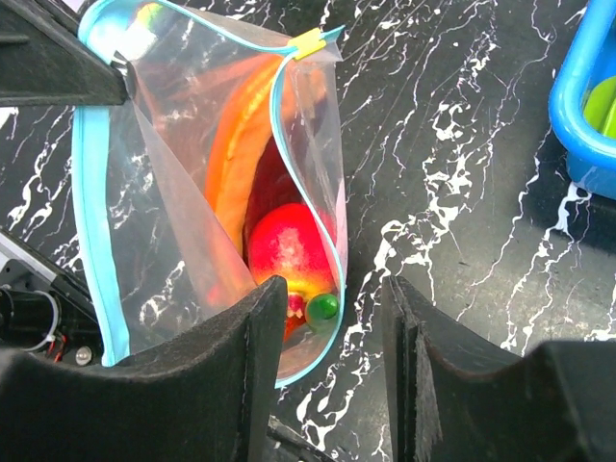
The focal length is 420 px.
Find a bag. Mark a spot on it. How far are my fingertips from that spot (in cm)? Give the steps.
Where the fingertips would meet: pixel (332, 283), depth ≈ 14.9 cm
Bag: pixel (209, 168), depth ≈ 26.5 cm
Ahead = object depth - fingertip depth = 26.5 - 14.9 = 11.6 cm
Right of the fingertips ≈ -8.5 cm
Down from the fingertips ≈ -5.9 cm
Distance = sqrt(ahead^2 + right^2 + down^2) = sqrt(11.6^2 + (-8.5)^2 + (-5.9)^2) = 15.5 cm
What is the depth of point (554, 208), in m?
0.37
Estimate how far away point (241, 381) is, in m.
0.08
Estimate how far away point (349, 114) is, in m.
0.44
